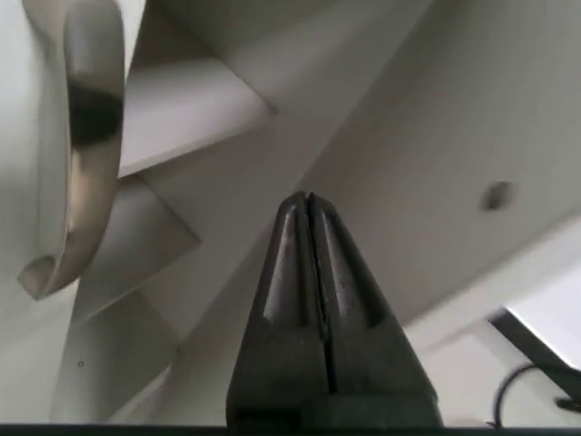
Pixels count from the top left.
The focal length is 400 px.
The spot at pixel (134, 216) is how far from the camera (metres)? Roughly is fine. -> Around 0.51 metres
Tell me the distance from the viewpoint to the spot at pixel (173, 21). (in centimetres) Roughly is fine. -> Around 36 centimetres
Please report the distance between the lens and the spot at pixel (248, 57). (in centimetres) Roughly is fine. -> Around 35 centimetres
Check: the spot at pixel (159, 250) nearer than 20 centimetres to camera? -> No
